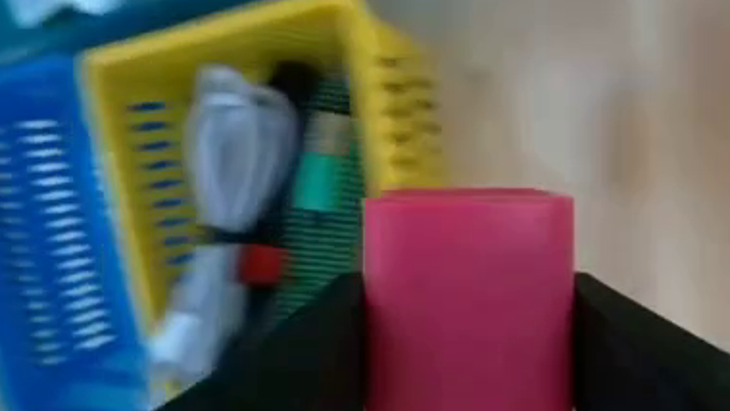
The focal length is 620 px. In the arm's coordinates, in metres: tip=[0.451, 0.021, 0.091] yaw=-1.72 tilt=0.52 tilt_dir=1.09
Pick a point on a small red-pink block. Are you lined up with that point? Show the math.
Small red-pink block: pixel (467, 315)
Going straight down, the gripper lands at: (472, 304)
Offset right in the image ≈ 0.007 m
Offset up in the image ≈ 0.005 m
Image right, in the arm's axes = (cos(yaw), sin(yaw)) = (cos(-1.72), sin(-1.72)) = (-0.149, -0.989)
Image up, in the arm's axes = (-sin(yaw), cos(yaw)) = (0.989, -0.149)
Move = offset right × image right + offset up × image up = 0.007 × (-0.149, -0.989) + 0.005 × (0.989, -0.149) = (0.004, -0.008) m
New position = tip + move = (0.451, 0.021) + (0.004, -0.008) = (0.455, 0.013) m
Distance to move = √(0.004² + (-0.008)²) = 0.009 m
Lined up (within 0.02 m)? 0.009 < 0.02, so yes
